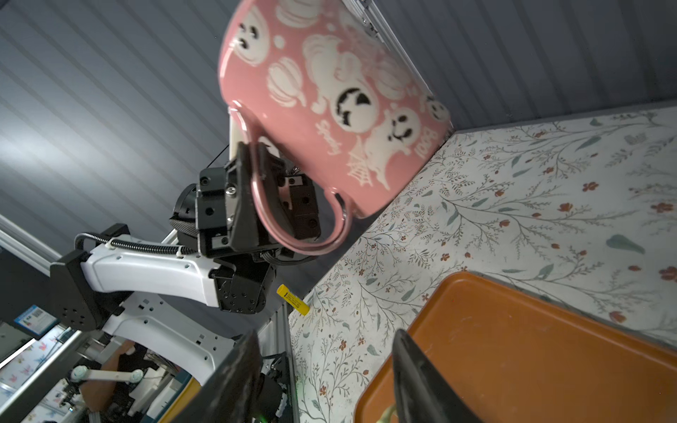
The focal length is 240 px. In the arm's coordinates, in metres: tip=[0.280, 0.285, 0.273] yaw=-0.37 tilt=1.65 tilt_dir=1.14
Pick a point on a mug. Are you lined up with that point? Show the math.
Mug: pixel (329, 102)
Spot straight below the gripper: below the picture
Gap right in the picture: about 0.058 m
Gap up in the picture: about 0.056 m
Picture right, in the arm's axes = (cos(yaw), sin(yaw)) = (cos(-0.37), sin(-0.37)) = (0.932, -0.362)
Picture up, in the arm's axes = (-sin(yaw), cos(yaw)) = (0.362, 0.932)
Move = gap right * picture right + gap up * picture up = 0.058 * (0.932, -0.362) + 0.056 * (0.362, 0.932) = (0.074, 0.031) m
New position = tip + move = (0.280, 0.285) + (0.074, 0.031) = (0.354, 0.316) m
Length of the move = sqrt(0.074^2 + 0.031^2) = 0.080 m
Lined up (within 0.02 m)? 0.080 >= 0.02, so no
